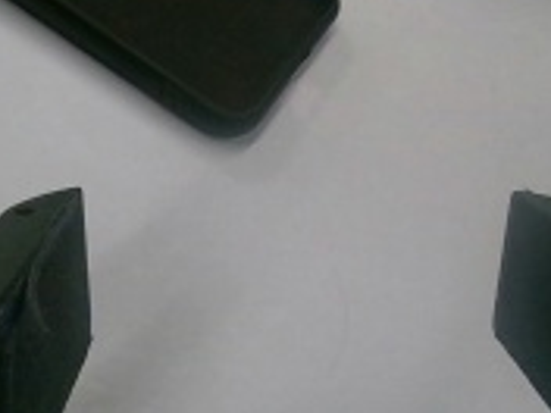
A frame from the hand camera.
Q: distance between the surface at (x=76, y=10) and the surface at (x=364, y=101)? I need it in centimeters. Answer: 9.2 cm
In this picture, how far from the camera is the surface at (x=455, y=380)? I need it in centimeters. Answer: 17.9 cm
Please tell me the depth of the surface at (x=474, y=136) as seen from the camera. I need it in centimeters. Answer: 23.1 cm
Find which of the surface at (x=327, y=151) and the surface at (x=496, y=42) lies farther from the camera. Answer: The surface at (x=496, y=42)
